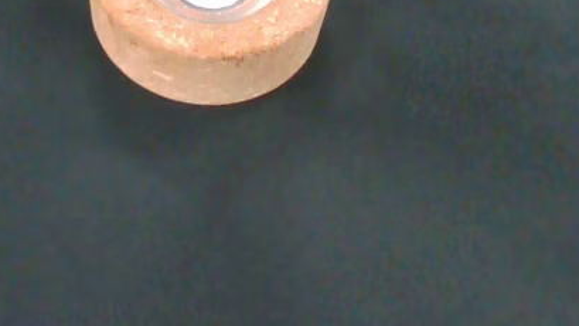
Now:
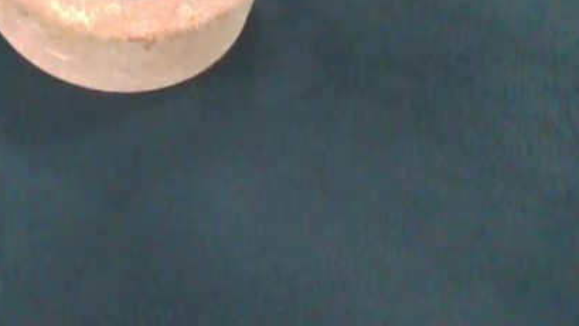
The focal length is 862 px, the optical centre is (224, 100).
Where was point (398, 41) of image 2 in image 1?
[454, 46]
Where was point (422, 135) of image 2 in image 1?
[481, 127]
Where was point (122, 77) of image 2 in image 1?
[216, 92]
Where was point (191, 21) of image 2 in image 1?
[273, 40]
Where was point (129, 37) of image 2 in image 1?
[222, 56]
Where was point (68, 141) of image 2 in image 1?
[174, 148]
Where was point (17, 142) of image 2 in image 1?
[132, 152]
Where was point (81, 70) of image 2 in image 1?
[181, 88]
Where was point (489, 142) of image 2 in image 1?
[542, 130]
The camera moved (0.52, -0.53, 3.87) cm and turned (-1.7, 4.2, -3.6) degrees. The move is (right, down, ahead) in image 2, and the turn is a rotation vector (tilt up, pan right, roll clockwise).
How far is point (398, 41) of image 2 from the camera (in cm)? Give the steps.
In image 1: (454, 46)
Lens distortion: small
With the camera's turn undone = (454, 46) rotated by (1.7, -4.2, 3.6) degrees = (392, 34)
Parallax in y = 34 - 41 = -7 px, too small to triangulate
Depth by eye ≈ 26.2 cm
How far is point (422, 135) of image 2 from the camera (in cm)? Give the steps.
In image 1: (481, 127)
Lens distortion: small
With the camera's turn undone = (481, 127) rotated by (1.7, -4.2, 3.6) degrees = (412, 115)
Parallax in y = 115 - 135 = -20 px
Pixels from centre = 115 - 100 = 15 px
Depth = (focal length × move down - pixels from centre × move ahead) / parallax = (862 × (-0.53) - 15 × 3.87) / (-20) = (-456.86 - 58.05) / (-20) = -514.91 / (-20) = 25.7 cm
